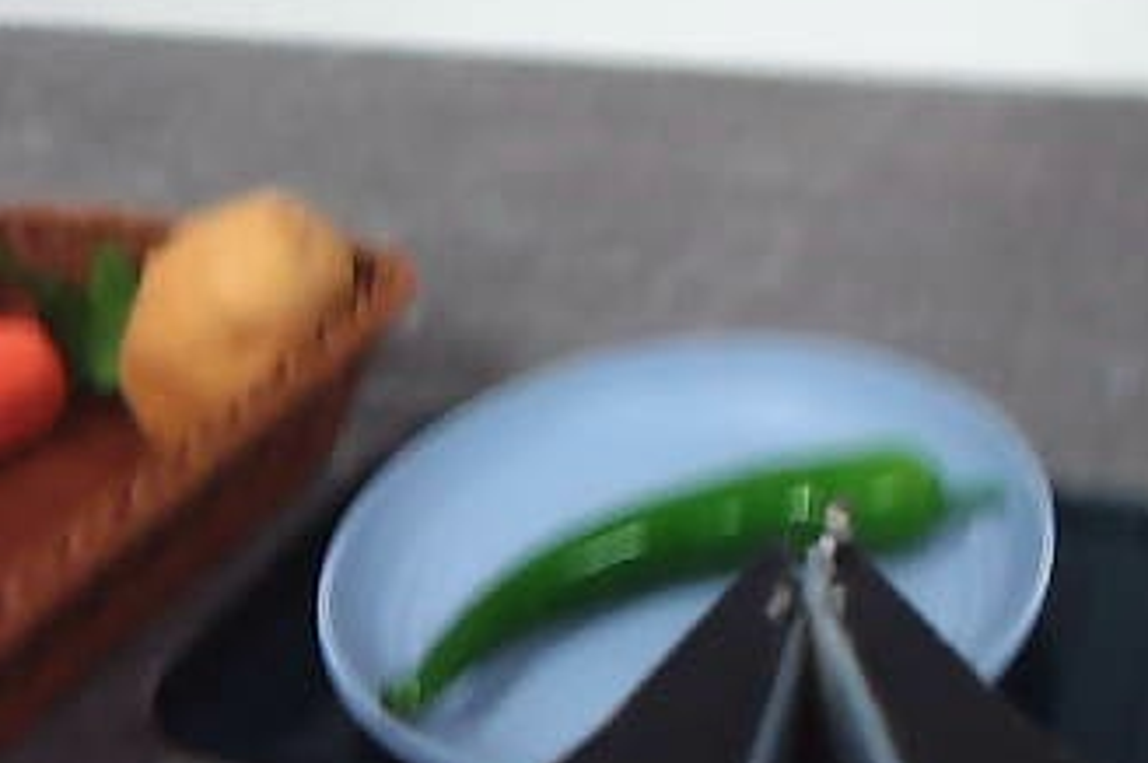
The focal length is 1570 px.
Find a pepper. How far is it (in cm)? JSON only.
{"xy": [698, 530], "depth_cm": 43.2}
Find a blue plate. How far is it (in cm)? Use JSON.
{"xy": [596, 432], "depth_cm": 49.8}
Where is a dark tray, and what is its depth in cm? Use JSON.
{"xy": [1111, 670], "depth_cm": 41.3}
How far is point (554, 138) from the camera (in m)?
0.768
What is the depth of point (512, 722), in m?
0.406
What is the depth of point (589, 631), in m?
0.433
